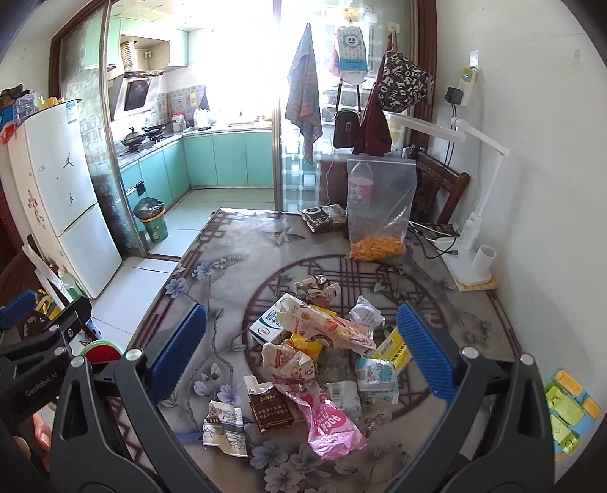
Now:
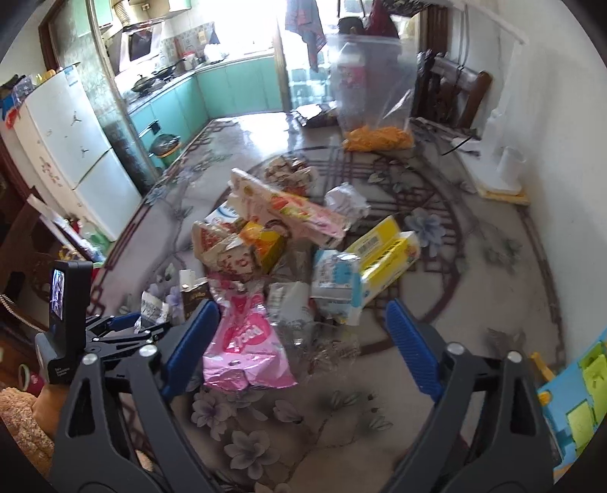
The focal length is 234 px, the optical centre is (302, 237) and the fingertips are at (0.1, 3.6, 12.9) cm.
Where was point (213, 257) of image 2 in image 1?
[288, 370]
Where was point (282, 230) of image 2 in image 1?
[325, 341]
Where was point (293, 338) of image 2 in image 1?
[354, 418]
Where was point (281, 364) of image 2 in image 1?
[357, 435]
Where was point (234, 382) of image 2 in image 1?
[339, 451]
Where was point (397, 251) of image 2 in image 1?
[406, 349]
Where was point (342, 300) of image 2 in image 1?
[387, 390]
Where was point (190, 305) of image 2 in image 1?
[261, 405]
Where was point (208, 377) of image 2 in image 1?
[322, 453]
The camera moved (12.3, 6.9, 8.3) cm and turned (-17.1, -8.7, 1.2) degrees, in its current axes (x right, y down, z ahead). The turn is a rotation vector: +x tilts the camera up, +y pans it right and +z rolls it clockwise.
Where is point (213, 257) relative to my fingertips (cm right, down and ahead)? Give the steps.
Same point in image 1: (288, 370)
Lens distortion: noticeable, but triangulation still works here
Corrected for the turn = (288, 370) rotated by (17.1, 8.7, -1.2) degrees = (325, 289)
Disparity in x = 325 − 213 = 112 px
Pixels from centre = 325 − 302 = 23 px
Depth = (focal length × move right − pixels from centre × move ahead) / disparity = (234 × 12.3 − 23 × 8.3) / 112 = (2878.2 − 190.9) / 112 = 2687.3 / 112 = 24.0 cm
Right of the camera ≈ -9.6 cm
Down from the camera ≈ 2.2 cm
Offset = (right, down, depth) − fingertips = (-9.6, 2.2, 24.0) − (0.1, 3.6, 12.9) = (-9.7, -1.4, 11.1) cm
Is that point where the fingertips would close? no
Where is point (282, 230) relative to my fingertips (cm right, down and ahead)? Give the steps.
Same point in image 1: (325, 341)
Lens distortion: small
Corrected for the turn = (325, 341) rotated by (17.1, 8.7, -1.2) degrees = (360, 266)
Disparity in x = 360 − 282 = 78 px
Pixels from centre = 360 − 302 = 58 px
Depth = (focal length × move right − pixels from centre × move ahead) / disparity = (234 × 12.3 − 58 × 8.3) / 78 = (2878.2 − 481.4) / 78 = 2396.8 / 78 = 30.7 cm
Right of the camera = (x − centre x) × depth / focal length = (282 − 302) × 30.7 / 234 = -2.6 cm
Down from the camera = (y − centre y) × depth / focal length = (230 − 237) × 30.7 / 234 = -0.9 cm
Offset = (right, down, depth) − fingertips = (-2.6, -0.9, 30.7) − (0.1, 3.6, 12.9) = (-2.7, -4.5, 17.8) cm
Is that point where the fingertips would close? no
